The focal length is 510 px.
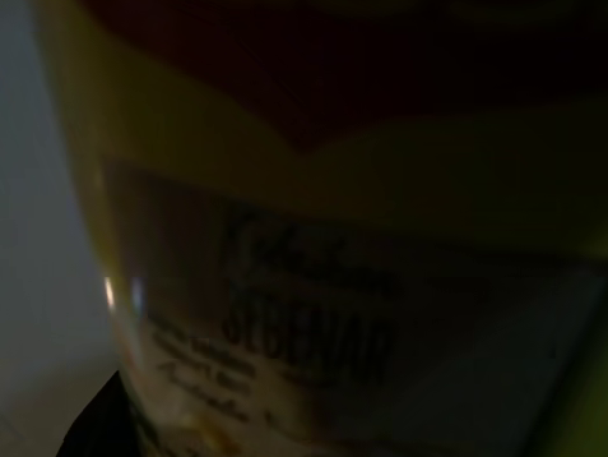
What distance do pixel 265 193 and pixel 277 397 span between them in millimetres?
24

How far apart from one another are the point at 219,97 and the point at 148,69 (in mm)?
12

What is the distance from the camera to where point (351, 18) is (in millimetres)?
51

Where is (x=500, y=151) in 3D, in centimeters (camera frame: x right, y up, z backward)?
(1.9, 0.7, -4.9)

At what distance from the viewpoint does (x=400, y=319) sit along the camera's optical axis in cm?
5.3

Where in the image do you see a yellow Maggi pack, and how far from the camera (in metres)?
[389,269], 0.052 metres

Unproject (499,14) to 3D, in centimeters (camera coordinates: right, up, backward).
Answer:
(1.8, 2.0, -4.9)

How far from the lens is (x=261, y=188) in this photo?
0.177 ft

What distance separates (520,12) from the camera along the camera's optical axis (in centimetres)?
4.9

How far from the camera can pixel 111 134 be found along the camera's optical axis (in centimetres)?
6.8

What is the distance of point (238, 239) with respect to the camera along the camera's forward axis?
5.6 cm

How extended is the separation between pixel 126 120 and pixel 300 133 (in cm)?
2.6

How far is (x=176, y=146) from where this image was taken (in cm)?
5.9

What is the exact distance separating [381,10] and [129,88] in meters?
0.033

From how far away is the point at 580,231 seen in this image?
0.165 feet
